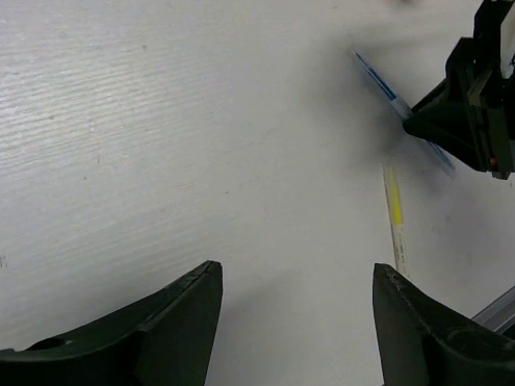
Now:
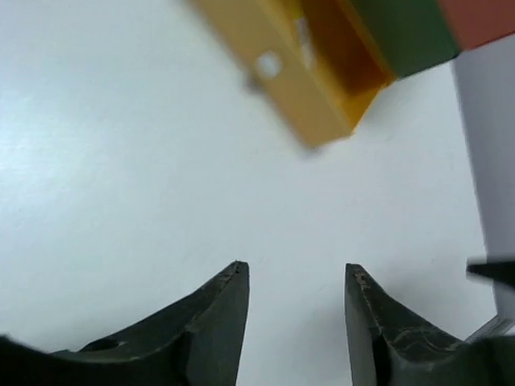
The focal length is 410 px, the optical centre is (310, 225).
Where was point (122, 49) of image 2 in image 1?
out of view
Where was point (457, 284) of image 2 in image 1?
out of view
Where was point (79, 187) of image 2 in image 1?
[135, 50]
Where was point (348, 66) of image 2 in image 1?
out of view
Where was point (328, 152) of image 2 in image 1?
[424, 3]
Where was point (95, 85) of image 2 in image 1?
out of view
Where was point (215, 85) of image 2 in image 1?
out of view
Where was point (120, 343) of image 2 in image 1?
on the gripper
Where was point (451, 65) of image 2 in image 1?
out of view
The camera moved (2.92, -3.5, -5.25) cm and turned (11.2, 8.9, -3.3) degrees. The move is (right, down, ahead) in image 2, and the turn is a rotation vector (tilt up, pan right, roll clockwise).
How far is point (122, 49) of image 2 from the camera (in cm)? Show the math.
Match in image 1: out of view, so can't triangulate
Depth ≈ 30.6 cm
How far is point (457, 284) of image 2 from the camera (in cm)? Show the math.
Match in image 1: out of view, so can't triangulate
Depth ≈ 58.2 cm
